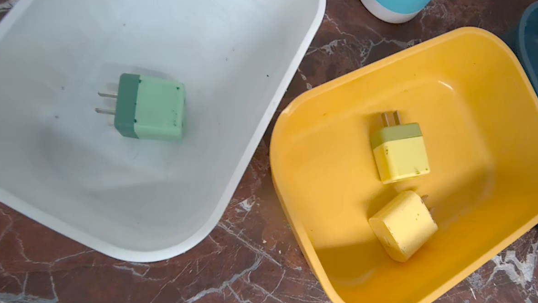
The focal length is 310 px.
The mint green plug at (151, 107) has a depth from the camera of 23 cm.
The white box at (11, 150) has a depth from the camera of 20 cm.
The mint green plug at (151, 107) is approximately 5 cm in width.
